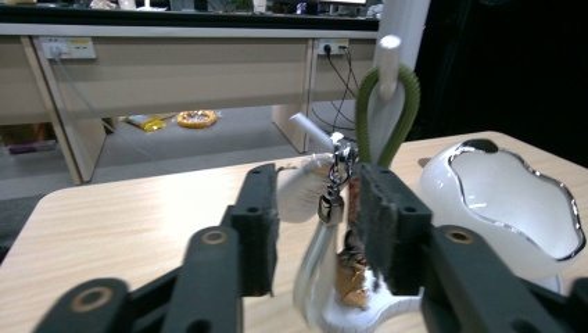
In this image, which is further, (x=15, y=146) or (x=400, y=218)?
(x=15, y=146)

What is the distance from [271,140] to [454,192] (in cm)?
181.3

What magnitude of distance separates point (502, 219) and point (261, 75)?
1395mm

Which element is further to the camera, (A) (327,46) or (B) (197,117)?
(B) (197,117)

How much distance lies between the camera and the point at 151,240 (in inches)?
12.03

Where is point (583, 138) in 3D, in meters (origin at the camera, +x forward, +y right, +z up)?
(1.017, 0.983, 0.098)

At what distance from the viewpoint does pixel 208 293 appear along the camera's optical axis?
53mm

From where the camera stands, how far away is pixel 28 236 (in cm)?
30.0

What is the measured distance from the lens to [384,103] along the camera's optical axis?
0.150 metres

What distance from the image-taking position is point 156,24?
46.50 inches

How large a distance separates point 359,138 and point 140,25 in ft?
4.286

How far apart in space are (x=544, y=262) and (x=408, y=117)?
0.576 ft

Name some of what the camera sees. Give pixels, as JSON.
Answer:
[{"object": "keychain", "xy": [334, 190]}]

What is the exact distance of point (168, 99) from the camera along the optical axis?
4.677 feet

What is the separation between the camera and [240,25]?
128.4 centimetres

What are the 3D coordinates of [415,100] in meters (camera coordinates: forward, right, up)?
(0.139, 0.056, 0.031)

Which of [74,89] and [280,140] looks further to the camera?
[280,140]

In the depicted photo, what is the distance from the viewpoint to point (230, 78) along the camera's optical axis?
149.1 centimetres
